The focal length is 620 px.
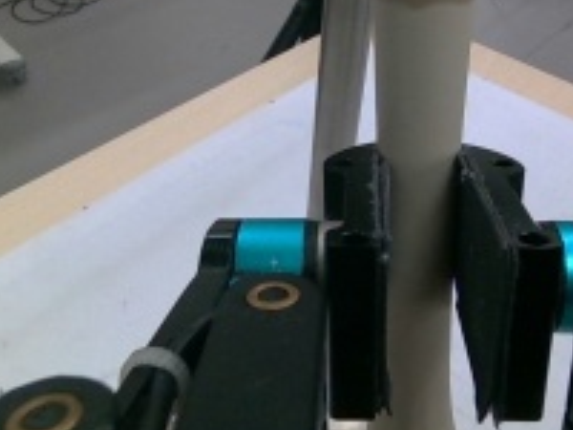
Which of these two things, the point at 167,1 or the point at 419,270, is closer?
the point at 419,270

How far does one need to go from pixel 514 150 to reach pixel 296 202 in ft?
0.71

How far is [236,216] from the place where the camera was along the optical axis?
0.48 metres

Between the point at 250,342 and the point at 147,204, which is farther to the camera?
the point at 147,204

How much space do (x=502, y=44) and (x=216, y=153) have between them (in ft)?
5.87

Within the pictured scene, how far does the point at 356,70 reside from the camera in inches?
9.27

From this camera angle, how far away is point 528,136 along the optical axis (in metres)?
0.57

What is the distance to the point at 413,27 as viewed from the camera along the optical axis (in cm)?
8.0

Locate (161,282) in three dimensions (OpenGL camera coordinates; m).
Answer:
(-0.081, -0.044, -0.432)

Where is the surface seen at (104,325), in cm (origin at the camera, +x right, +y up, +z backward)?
(-11.1, -6.8, -40.7)

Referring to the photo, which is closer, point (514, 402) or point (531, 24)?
point (514, 402)

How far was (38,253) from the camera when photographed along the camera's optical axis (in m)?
0.45

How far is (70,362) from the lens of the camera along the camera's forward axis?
0.39m

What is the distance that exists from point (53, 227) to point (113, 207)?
43 mm

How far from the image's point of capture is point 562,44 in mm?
2062

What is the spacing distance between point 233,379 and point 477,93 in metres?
0.61

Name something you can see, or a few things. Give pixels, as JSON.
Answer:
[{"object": "pale handle", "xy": [416, 113]}]

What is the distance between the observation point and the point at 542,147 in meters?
0.56
